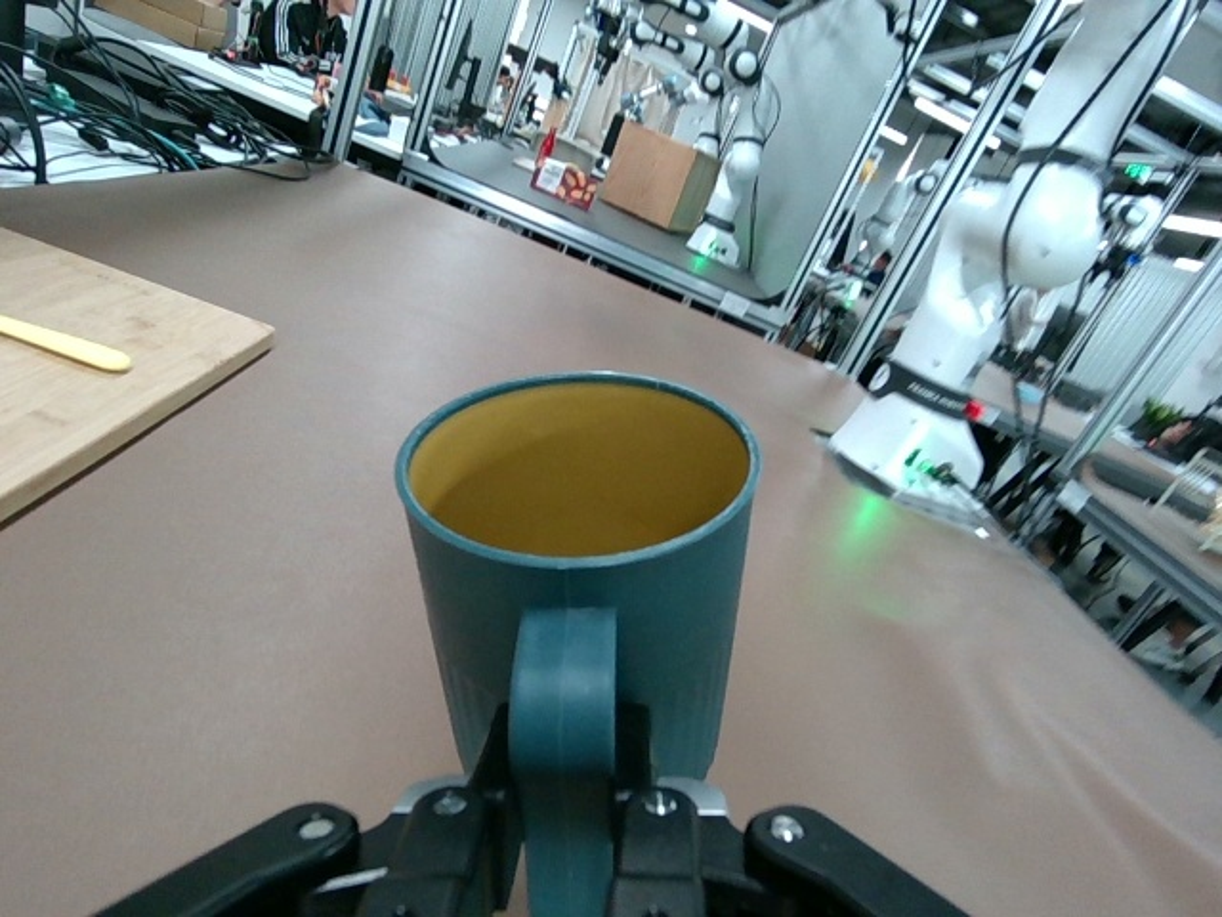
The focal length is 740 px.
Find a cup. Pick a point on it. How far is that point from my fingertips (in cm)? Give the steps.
Where the fingertips would meet: at (570, 746), depth ≈ 16.4 cm
Cup: at (579, 505), depth ≈ 20.5 cm
Ahead = object depth − fingertip depth = 20.5 − 16.4 = 4.1 cm
Right of the fingertips ≈ 0.0 cm
Down from the fingertips ≈ -5.2 cm
Total distance = √(ahead² + right² + down²) = √(4.1² + 0.0² + (-5.2)²) = 6.6 cm
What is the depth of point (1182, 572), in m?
1.353
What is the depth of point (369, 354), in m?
0.675
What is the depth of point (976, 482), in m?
0.992
